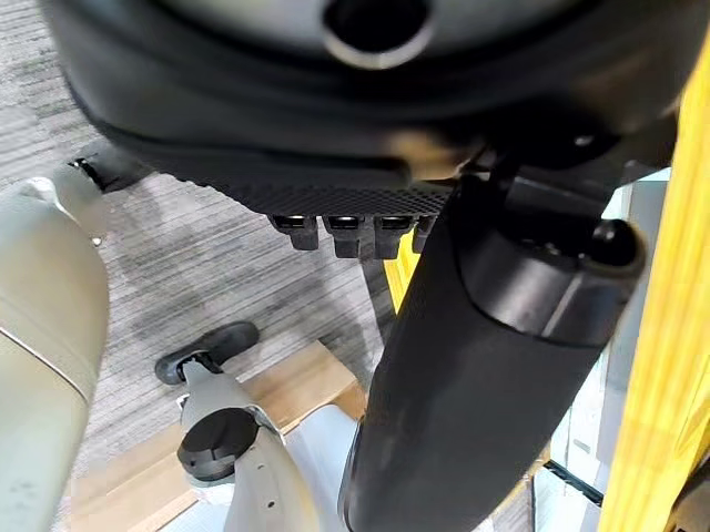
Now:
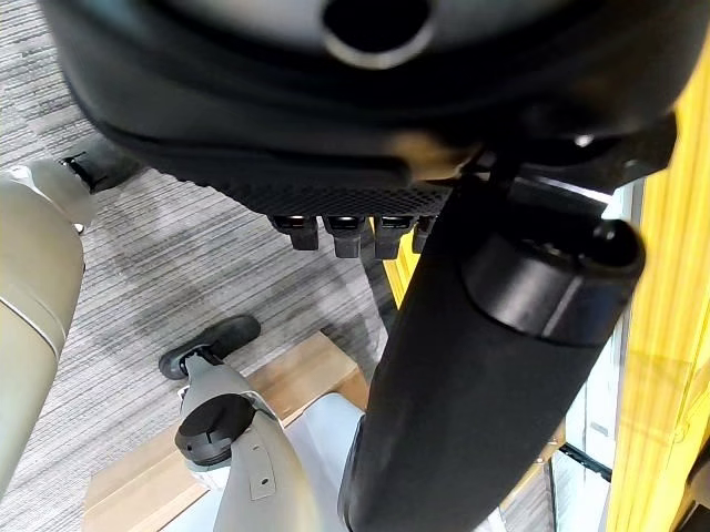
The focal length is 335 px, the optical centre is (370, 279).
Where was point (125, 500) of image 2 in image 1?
[113, 505]
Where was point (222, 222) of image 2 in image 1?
[229, 229]
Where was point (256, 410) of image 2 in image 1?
[260, 426]
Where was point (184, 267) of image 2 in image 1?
[187, 272]
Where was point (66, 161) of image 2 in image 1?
[77, 161]
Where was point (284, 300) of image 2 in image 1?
[284, 309]
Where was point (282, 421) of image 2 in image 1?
[281, 435]
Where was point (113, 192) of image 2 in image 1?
[122, 194]
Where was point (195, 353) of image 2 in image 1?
[193, 358]
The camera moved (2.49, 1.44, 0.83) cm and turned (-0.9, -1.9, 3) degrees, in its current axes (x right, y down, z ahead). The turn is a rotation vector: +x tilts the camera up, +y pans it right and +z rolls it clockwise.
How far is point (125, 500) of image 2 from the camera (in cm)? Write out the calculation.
In image 1: (113, 505)
Lens distortion: small
Without the rotation = (113, 505) rotated by (0.9, 1.9, -3) degrees = (144, 505)
Disparity in x = 144 - 125 = 19 px
Pixels from centre = 144 - 370 = -226 px
Depth = (focal length * move right - pixels from centre * move ahead) / disparity = (335 * 2.49 - (-226) * 0.83) / 19 = (834.15 - (-187.58)) / 19 = 1021.73 / 19 = 53.8 cm
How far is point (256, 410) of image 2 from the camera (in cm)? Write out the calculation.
In image 1: (260, 426)
Lens distortion: small
Without the rotation = (260, 426) rotated by (0.9, 1.9, -3) degrees = (280, 424)
Disparity in x = 280 - 256 = 24 px
Pixels from centre = 280 - 370 = -90 px
Depth = (focal length * move right - pixels from centre * move ahead) / disparity = (335 * 2.49 - (-90) * 0.83) / 24 = (834.15 - (-74.7)) / 24 = 908.85 / 24 = 37.9 cm
